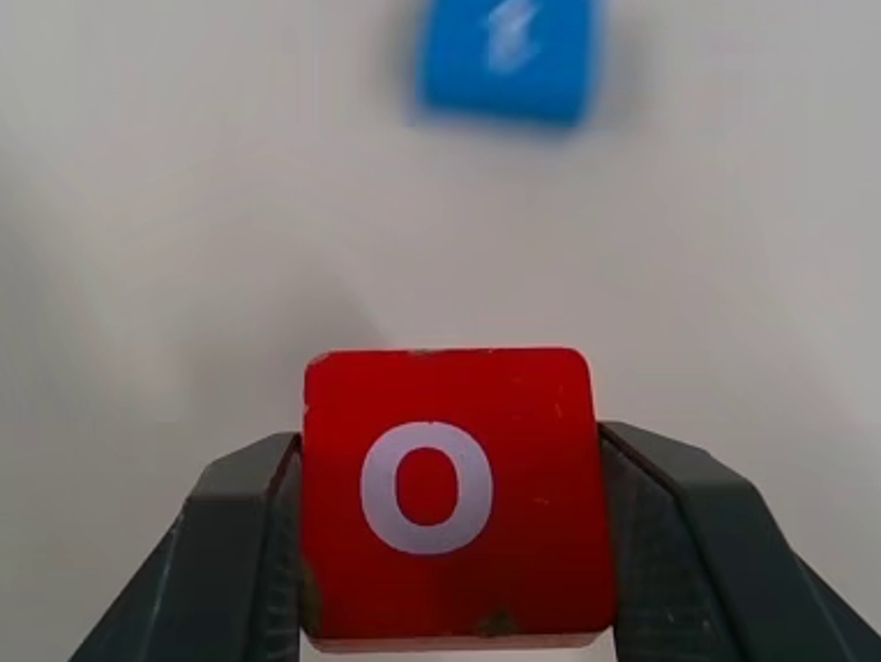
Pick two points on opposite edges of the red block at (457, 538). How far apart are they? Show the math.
Physical size ≈ 3.1 cm
Edges: (452, 352), (461, 644)
Size in pixels = √((461 - 452)² + (644 - 352)²) = 292 px
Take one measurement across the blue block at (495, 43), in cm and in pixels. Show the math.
Physical size ≈ 3.1 cm
Edges: (426, 34), (596, 56)
Size in pixels = √((596 - 426)² + (56 - 34)²) = 171 px
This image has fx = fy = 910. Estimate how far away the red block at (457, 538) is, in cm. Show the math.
Depth = focal length × physical size / size in pixels = 910 × 3.1 / 292 = 9.7 cm
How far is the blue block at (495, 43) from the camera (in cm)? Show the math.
Depth = focal length × physical size / size in pixels = 910 × 3.1 / 171 = 16.5 cm
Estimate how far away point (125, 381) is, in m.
0.15
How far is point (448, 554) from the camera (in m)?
0.09
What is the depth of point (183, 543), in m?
0.07
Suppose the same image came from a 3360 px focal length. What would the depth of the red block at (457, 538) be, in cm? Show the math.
Depth = focal length × physical size / size in pixels = 3360 × 3.1 / 292 = 35.7 cm
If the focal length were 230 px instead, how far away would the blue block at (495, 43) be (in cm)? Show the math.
Depth = focal length × physical size / size in pixels = 230 × 3.1 / 171 = 4.2 cm
